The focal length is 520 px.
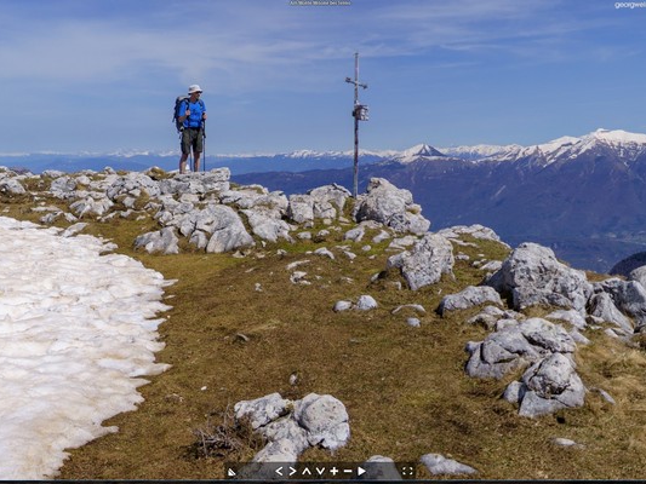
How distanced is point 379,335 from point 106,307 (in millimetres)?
11277

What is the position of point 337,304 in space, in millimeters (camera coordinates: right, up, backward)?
(575, -2472, -20412)

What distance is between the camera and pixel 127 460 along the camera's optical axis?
35.5 ft

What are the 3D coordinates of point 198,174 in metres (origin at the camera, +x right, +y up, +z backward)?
(-11.28, 6.08, -46.47)

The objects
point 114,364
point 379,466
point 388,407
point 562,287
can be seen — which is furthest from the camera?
point 562,287

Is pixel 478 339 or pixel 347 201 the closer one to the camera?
pixel 478 339

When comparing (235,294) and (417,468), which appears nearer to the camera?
(417,468)

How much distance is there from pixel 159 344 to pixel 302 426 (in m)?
9.02

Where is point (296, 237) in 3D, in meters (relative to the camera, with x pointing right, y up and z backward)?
(-1.78, 0.28, -34.33)

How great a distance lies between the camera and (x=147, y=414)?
13.1 meters

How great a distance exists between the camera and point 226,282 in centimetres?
2546

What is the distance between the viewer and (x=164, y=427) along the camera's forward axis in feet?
40.8

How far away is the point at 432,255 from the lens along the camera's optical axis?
23.1 m

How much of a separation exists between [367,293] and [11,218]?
29.1 meters

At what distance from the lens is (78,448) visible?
1125cm

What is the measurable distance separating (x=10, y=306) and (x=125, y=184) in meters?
26.3

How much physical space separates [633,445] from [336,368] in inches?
302

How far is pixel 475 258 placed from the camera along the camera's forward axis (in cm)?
2801

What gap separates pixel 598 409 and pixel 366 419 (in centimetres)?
528

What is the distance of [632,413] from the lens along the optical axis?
1191 cm

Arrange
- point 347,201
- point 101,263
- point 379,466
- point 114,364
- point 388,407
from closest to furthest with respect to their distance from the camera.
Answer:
point 379,466 < point 388,407 < point 114,364 < point 101,263 < point 347,201

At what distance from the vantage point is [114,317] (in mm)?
19965

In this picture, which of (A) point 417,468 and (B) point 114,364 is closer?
(A) point 417,468
